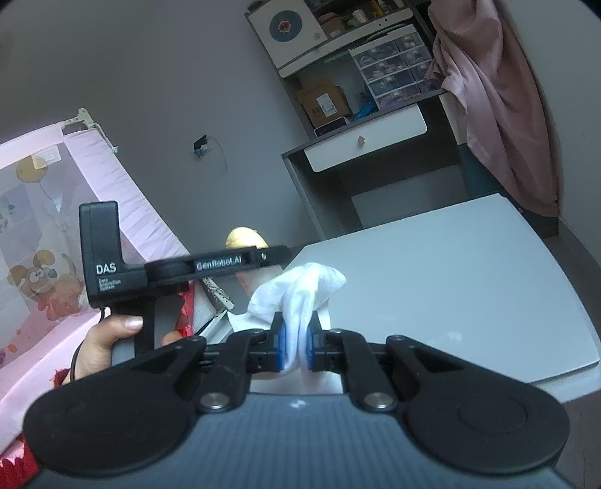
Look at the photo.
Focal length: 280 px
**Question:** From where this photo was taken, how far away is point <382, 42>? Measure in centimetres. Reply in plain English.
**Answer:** Somewhere near 108.2 centimetres.

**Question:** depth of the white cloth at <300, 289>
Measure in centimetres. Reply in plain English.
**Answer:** It's about 13.4 centimetres away.

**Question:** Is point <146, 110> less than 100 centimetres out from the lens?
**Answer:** nope

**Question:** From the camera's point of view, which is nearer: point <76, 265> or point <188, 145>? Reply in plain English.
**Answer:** Point <76, 265> is nearer.

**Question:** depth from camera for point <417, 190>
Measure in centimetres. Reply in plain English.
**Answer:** That's 160.0 centimetres.

